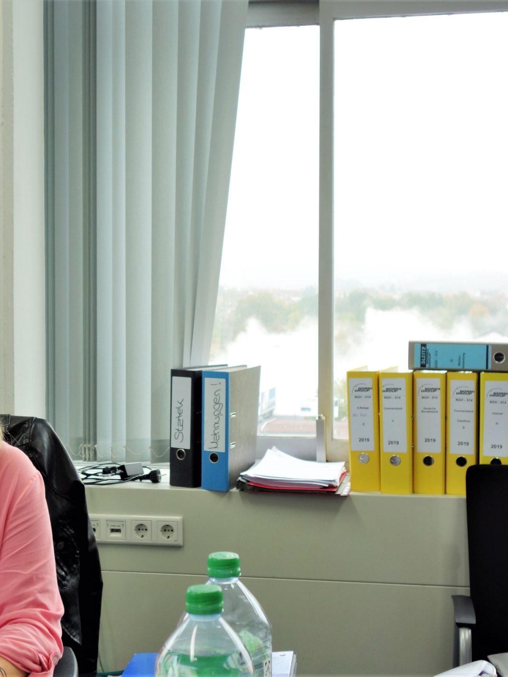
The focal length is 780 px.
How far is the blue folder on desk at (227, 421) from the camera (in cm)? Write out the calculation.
Edge pixels: (228, 367), (228, 490)
True span ≈ 32.6 cm
Apparent span = 490 − 367 = 123 px
Depth = focal length × true span / apparent span = 780 × 32.6 / 123 = 206.7 cm
